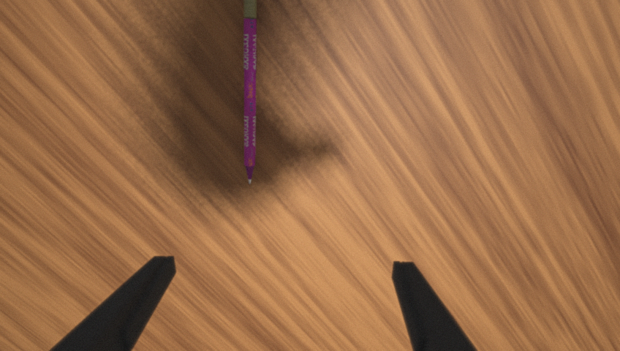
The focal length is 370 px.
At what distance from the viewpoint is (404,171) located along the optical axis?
275 mm

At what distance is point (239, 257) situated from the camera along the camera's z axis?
1.001 feet

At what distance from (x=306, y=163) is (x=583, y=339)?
0.997 feet

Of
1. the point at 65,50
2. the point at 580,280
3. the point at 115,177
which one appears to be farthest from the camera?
the point at 580,280

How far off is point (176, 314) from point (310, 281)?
0.126 meters

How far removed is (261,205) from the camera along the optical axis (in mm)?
287

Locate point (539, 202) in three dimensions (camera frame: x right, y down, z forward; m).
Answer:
(0.178, 0.021, 0.283)

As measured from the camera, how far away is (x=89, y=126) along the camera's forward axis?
0.265 m

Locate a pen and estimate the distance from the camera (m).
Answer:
(250,84), 0.245 m

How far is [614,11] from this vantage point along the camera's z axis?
0.233 meters

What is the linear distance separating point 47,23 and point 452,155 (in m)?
0.292

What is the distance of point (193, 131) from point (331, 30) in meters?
0.120

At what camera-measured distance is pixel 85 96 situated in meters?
0.257

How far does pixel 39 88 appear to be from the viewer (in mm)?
256

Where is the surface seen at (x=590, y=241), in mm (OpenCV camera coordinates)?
(227, 54, 296)

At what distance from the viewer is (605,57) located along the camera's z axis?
0.244 m

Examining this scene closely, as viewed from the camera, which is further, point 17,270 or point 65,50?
point 17,270

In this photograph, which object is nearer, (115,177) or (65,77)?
(65,77)
